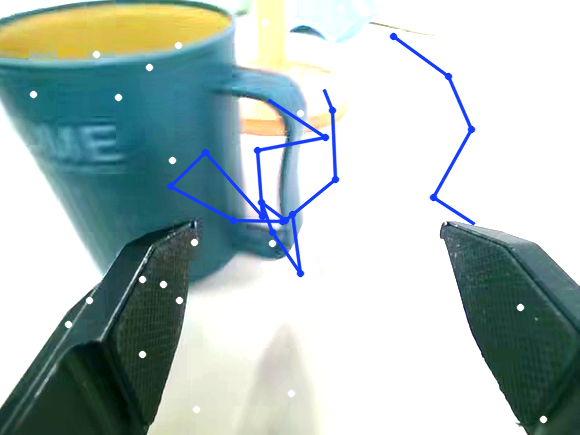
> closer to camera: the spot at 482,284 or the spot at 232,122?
the spot at 482,284
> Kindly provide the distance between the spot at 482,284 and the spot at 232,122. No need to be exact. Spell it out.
four inches
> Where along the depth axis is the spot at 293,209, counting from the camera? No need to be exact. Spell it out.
five inches
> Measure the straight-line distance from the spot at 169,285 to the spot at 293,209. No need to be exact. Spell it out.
two inches
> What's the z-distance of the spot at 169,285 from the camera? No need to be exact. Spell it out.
three inches
